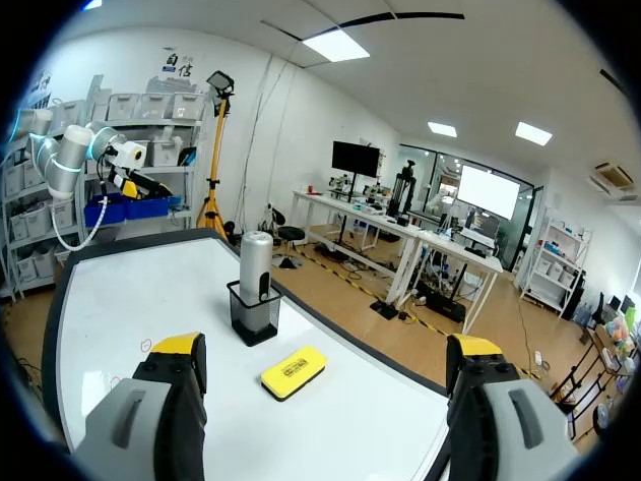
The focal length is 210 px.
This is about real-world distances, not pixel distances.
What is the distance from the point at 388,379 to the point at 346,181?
3149mm

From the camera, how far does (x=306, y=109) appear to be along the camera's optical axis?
110.50 inches

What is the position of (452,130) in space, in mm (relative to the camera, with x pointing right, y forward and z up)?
(2739, 3428, 2322)

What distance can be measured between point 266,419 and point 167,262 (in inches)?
20.37

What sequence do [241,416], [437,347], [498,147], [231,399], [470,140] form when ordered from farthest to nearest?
[470,140] → [498,147] → [437,347] → [231,399] → [241,416]

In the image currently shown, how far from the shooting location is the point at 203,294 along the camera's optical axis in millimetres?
441

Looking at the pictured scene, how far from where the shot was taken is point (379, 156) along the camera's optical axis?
2221 mm

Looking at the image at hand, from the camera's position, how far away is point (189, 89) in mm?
1510

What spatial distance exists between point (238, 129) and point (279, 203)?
1270 mm

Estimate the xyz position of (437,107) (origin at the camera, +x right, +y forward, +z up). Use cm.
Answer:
(195.1, 271.1, 227.1)

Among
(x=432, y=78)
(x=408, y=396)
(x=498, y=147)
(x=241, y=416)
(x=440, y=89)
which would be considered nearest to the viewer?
(x=241, y=416)

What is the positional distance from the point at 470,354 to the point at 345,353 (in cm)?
34.7

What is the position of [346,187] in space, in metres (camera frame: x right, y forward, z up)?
(0.404, 3.223, 0.816)

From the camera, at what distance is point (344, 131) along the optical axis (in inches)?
141.79

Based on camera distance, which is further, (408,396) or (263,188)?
(263,188)

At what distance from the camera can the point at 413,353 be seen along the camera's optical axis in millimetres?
1335

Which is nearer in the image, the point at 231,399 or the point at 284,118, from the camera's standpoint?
the point at 231,399

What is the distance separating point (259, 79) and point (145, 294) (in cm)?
276.6

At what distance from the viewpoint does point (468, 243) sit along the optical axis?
5.357 feet

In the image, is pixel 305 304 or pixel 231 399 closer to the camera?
pixel 231 399

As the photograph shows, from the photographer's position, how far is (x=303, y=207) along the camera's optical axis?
3386mm

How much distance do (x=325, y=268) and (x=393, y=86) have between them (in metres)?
2.905

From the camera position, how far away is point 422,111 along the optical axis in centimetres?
312.5
